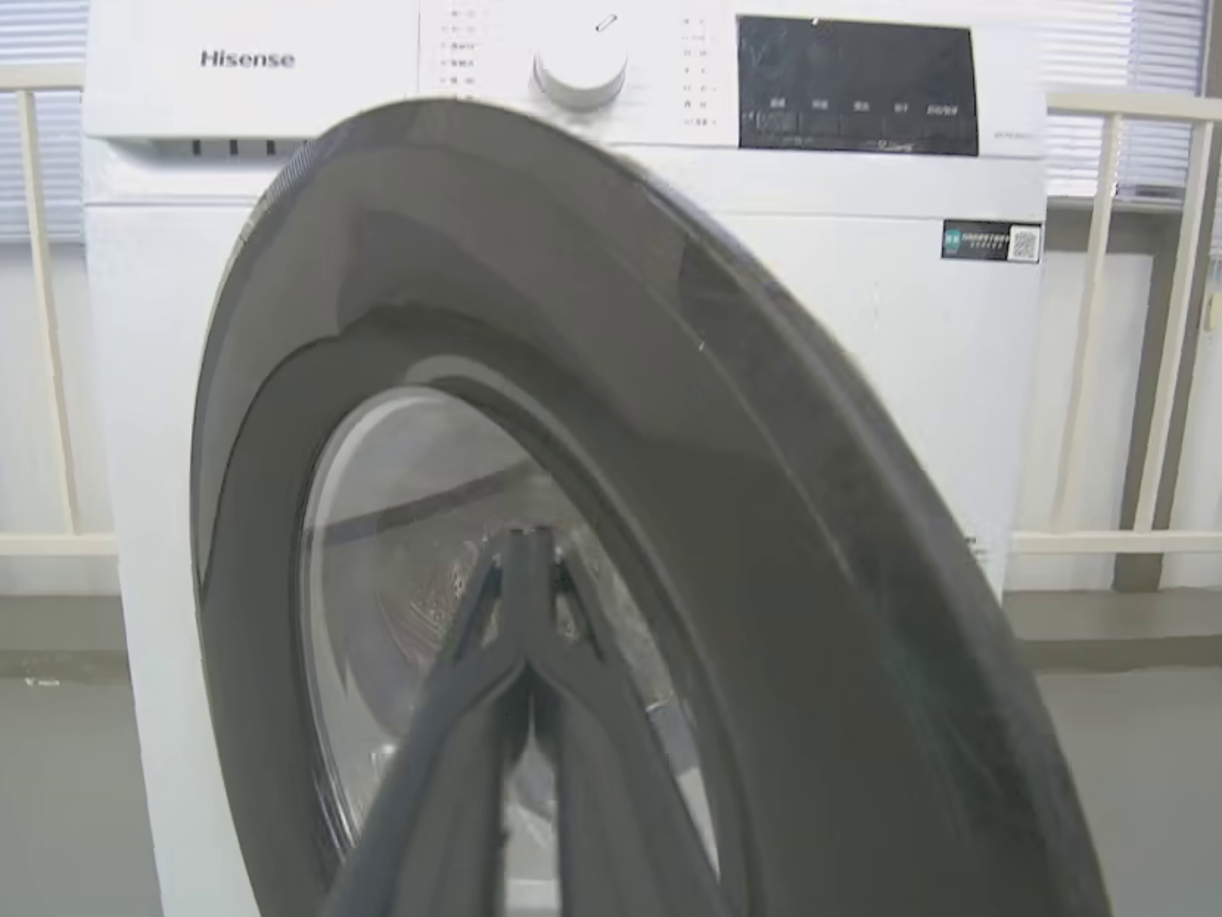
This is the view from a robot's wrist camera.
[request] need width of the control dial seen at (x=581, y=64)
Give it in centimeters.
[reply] 5.4 cm
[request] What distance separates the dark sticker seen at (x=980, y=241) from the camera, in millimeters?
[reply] 459 mm
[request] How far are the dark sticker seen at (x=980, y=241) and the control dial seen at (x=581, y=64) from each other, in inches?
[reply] 10.8 in
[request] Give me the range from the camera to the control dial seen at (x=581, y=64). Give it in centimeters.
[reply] 42.2 cm
